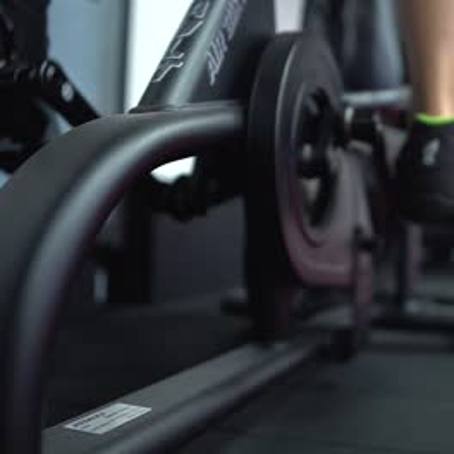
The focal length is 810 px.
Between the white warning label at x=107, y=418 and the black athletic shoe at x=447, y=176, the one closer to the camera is the white warning label.
